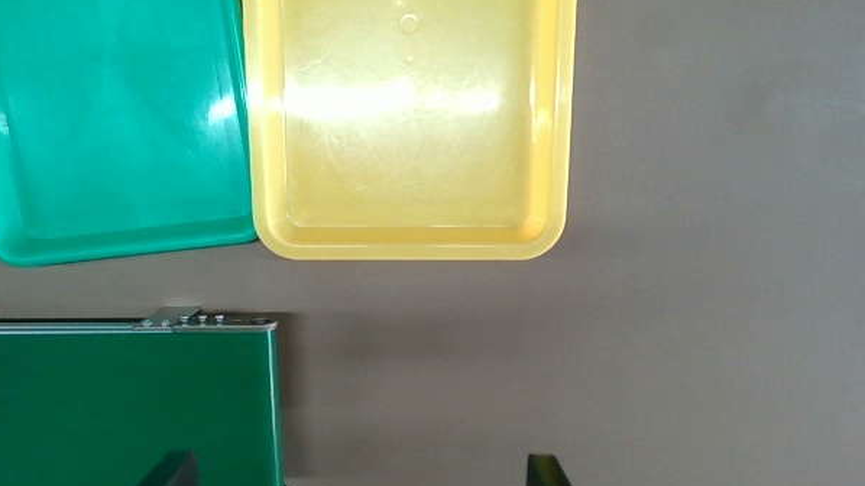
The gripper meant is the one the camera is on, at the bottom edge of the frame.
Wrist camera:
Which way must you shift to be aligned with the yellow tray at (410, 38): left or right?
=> Right.
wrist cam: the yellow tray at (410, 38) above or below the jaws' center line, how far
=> Up: 21.3cm.
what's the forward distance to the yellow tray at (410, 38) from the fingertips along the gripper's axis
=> 33.3cm.
